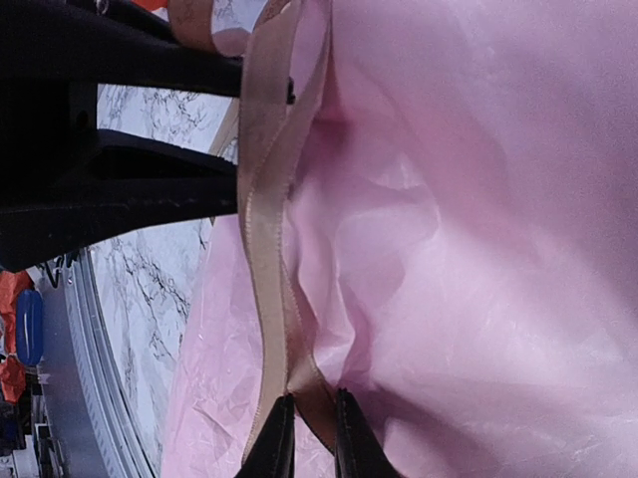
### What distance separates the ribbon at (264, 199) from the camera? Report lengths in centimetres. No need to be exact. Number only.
9

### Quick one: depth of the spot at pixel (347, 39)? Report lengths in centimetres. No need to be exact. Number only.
9

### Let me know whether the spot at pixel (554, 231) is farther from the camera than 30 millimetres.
Yes.

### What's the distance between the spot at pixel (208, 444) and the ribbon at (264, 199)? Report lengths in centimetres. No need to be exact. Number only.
10

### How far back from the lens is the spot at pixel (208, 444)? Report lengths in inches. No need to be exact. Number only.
5

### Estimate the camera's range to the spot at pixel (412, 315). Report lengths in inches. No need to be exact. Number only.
3

